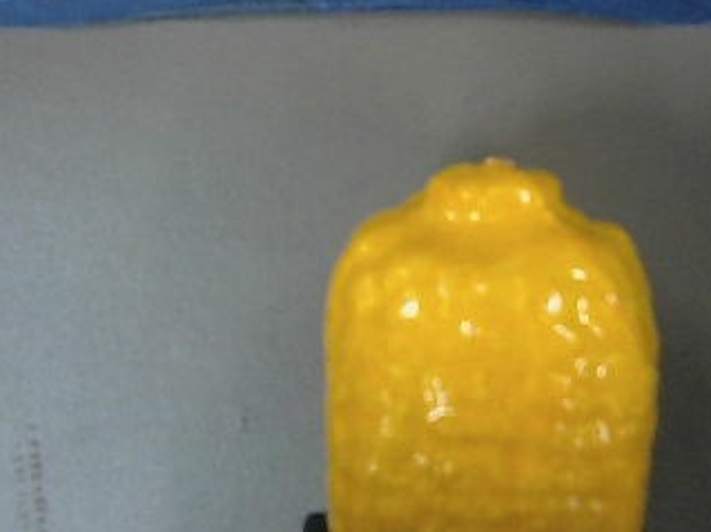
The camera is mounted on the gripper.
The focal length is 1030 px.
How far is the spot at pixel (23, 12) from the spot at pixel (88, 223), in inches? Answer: around 1.4 in
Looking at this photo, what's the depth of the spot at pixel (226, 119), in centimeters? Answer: around 15.9 cm
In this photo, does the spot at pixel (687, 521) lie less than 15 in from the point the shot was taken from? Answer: yes
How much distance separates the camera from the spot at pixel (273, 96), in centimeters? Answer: around 15.7 cm
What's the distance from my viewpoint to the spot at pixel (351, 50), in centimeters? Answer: around 15.3 cm
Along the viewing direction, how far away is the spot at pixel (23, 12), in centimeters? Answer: around 16.0 cm
